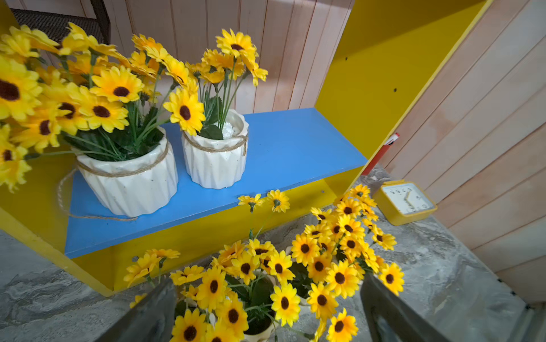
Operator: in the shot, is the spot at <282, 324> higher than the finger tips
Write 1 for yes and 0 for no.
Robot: 0
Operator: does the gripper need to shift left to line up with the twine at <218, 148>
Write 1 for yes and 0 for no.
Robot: 1
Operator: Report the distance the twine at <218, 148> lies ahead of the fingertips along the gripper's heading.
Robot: 0.160 meters
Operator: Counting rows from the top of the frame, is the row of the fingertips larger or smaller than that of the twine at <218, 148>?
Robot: larger
